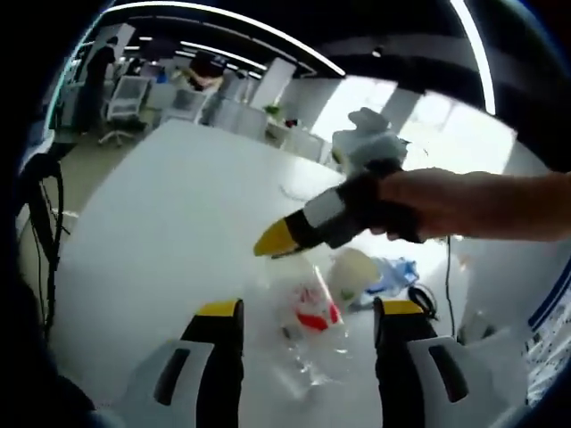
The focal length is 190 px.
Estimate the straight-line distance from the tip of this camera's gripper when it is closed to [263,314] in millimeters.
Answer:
108

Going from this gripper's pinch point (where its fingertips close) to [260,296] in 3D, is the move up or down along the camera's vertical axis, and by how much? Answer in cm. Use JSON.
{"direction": "down", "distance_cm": 4.6}

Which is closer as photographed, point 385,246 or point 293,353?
point 293,353

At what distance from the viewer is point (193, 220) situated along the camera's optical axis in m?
0.262

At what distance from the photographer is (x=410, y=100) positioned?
2391 mm

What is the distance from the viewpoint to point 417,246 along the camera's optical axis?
0.819m

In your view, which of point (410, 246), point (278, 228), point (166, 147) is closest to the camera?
point (278, 228)

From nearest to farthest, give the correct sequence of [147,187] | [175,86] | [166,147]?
[147,187] < [166,147] < [175,86]

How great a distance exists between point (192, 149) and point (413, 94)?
3.513m

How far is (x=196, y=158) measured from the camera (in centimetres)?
44.0

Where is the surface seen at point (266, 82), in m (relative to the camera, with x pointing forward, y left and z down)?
(4.286, 1.056, -3.912)

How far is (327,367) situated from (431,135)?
309.9 cm

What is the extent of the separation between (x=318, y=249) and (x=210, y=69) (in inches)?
131.50

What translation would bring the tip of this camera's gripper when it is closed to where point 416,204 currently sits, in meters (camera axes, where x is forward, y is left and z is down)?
(0.014, -0.097, -0.063)

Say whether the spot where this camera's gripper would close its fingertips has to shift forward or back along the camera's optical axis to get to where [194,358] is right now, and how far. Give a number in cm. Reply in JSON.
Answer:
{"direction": "back", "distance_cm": 7.8}

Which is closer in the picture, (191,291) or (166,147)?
(191,291)

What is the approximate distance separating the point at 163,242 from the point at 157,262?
0.035 m

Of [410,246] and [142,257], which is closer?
[142,257]

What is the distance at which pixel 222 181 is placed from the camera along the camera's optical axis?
41.0 centimetres

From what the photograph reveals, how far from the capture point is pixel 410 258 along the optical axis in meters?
0.627

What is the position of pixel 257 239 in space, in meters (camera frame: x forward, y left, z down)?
(0.311, 0.077, 0.033)

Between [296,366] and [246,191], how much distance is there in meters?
0.372

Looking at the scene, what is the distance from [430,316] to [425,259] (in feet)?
1.523

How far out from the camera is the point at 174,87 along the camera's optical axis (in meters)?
1.424

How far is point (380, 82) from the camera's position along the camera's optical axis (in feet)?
9.386

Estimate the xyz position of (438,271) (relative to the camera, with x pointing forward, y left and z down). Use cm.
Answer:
(69.3, -62.8, 24.0)

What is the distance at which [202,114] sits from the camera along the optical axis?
1.870m
